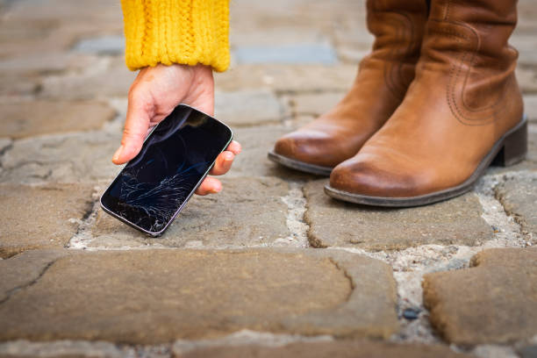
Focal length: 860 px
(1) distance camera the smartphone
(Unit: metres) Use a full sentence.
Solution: From where the picture was taken, the smartphone is about 0.832 m away.
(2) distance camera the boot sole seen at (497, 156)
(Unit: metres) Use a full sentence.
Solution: From where the picture was taken, the boot sole seen at (497, 156) is about 0.985 m away.
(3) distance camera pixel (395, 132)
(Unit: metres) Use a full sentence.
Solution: From where the picture was taken, pixel (395, 132) is about 0.915 m away.
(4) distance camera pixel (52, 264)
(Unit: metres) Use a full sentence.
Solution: From where the picture was taken, pixel (52, 264) is about 0.763 m away.
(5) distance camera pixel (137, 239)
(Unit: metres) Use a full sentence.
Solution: From where the picture was taken, pixel (137, 239) is about 0.819 m away.
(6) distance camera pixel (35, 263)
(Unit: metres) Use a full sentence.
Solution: From where the picture was taken, pixel (35, 263) is about 0.765 m away.
